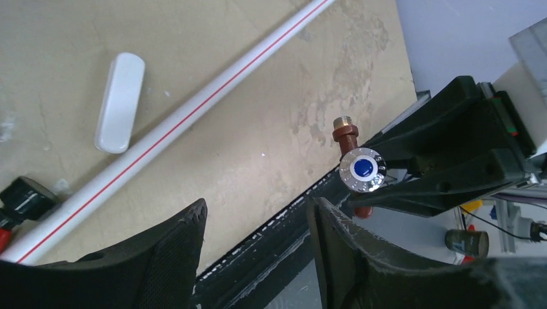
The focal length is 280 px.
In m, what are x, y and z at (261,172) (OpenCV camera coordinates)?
(-0.025, 0.023, 0.431)

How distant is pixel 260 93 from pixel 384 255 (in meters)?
0.377

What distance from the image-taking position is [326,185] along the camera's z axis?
519mm

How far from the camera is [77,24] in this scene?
285mm

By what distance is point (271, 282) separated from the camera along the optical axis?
17.13 inches

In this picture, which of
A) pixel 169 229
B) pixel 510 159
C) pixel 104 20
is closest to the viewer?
pixel 169 229

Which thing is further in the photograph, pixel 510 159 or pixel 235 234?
pixel 235 234

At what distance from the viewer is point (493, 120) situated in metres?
0.185

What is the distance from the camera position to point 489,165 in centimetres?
17.6

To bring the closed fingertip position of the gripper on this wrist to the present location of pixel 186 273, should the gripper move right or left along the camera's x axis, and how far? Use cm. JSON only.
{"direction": "left", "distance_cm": 2.9}

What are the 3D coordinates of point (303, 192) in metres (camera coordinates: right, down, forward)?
(0.045, 0.063, 0.489)

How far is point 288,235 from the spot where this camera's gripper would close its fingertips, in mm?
331

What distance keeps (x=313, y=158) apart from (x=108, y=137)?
0.328m

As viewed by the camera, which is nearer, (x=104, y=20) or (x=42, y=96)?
(x=42, y=96)

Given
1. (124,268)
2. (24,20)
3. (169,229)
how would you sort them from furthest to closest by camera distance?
(24,20)
(169,229)
(124,268)

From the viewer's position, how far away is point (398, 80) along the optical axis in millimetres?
686

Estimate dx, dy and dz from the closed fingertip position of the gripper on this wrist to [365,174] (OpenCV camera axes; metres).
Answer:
(0.079, -0.011, 0.077)

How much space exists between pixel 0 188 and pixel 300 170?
1.224ft

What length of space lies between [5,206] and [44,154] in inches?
2.24

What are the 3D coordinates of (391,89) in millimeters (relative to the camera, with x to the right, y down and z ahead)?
(274, -164, 666)

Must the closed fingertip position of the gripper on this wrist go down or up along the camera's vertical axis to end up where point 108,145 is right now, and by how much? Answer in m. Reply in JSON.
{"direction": "up", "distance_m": 0.037}

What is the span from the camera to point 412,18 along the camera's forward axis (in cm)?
71.4

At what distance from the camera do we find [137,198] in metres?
0.322

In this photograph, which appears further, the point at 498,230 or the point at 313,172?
the point at 498,230

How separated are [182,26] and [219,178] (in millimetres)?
205

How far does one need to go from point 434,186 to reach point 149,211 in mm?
301

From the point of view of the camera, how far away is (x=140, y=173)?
0.324m
